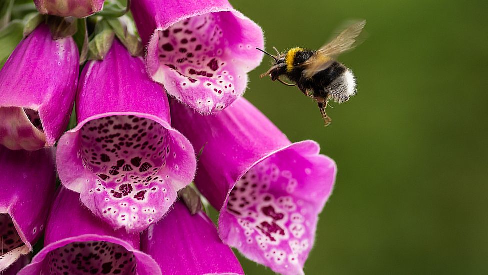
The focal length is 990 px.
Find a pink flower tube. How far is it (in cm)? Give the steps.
Pixel: (124, 144)
Edge pixels: (114, 42), (138, 231)
Size in pixels = sqrt((138 - 114)^2 + (231 - 42)^2) = 191 px
Physical size: about 3.6 cm
Distance = focal length * physical size / size in pixels = 990 * 3.6 / 191 = 18.7 cm
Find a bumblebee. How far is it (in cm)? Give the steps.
Pixel: (319, 69)
Edge pixels: (261, 77), (355, 45)
Size in pixels = sqrt((355 - 261)^2 + (77 - 45)^2) = 99 px
Physical size: about 2.3 cm
Distance = focal length * physical size / size in pixels = 990 * 2.3 / 99 = 23.0 cm
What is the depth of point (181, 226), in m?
0.200
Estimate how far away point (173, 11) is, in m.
0.188
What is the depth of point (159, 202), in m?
0.182
